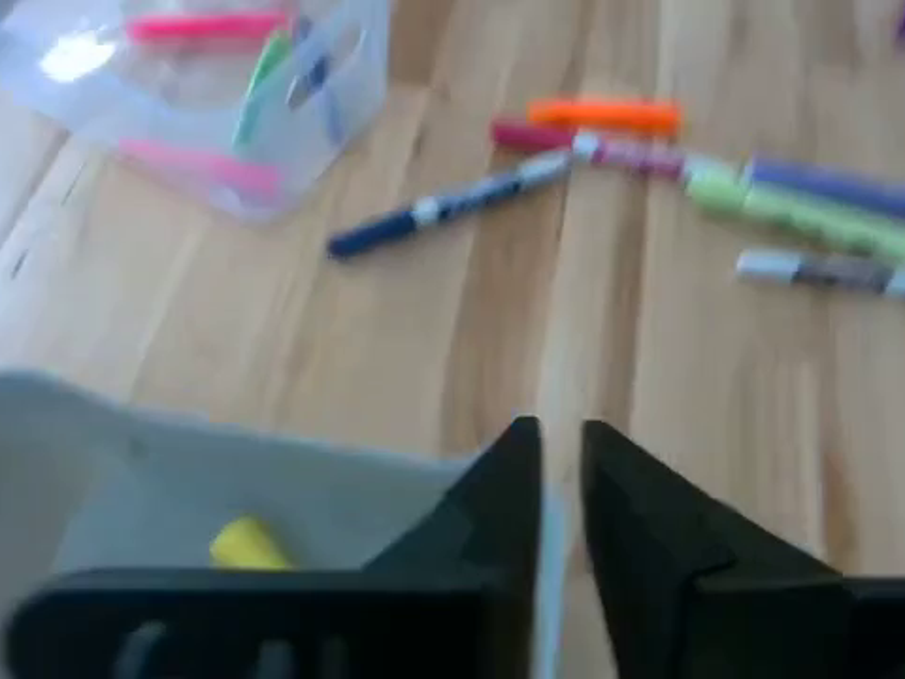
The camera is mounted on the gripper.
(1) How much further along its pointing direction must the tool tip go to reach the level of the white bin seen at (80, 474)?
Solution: 11.8 centimetres in the pointing direction.
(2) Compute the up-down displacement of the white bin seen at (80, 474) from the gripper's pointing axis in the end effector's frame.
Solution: 7.9 centimetres down relative to the gripper axis.
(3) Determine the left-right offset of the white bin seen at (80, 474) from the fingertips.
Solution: For the white bin seen at (80, 474): 18.9 centimetres to the left.
